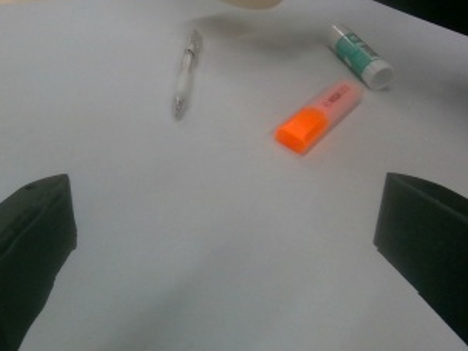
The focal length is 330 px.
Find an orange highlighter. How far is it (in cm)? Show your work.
Pixel: (302, 131)
Edge pixels: (309, 103), (331, 127)
Span in the image = sqrt((331 - 309)^2 + (127 - 103)^2) = 33 px
Physical span: about 2.5 cm
Distance from the camera = focal length * physical span / span in the image = 330 * 2.5 / 33 = 25.0 cm
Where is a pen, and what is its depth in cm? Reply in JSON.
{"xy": [183, 82], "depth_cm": 28.4}
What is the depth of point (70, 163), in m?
0.20
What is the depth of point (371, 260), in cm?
18.1
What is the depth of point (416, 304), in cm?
16.6
